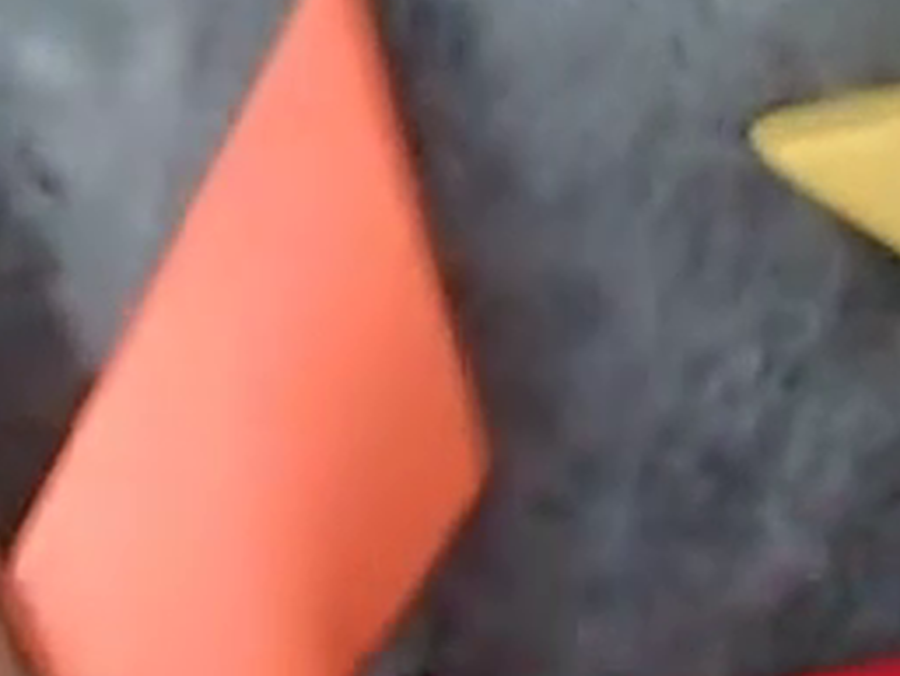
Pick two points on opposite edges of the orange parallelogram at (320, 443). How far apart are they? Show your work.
Actual size ≈ 2.5 cm
Opposite edges: (121, 338), (465, 520)
Size in pixels = √((465 − 121)² + (520 − 338)²) = 389 px
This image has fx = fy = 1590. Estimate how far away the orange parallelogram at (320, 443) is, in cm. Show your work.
Depth = focal length × actual size / size in pixels = 1590 × 2.5 / 389 = 10.2 cm
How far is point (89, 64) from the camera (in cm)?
10.3
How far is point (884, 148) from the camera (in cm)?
9.7
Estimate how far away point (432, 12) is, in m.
0.101
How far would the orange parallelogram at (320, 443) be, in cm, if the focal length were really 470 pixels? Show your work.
Depth = focal length × actual size / size in pixels = 470 × 2.5 / 389 = 3.0 cm
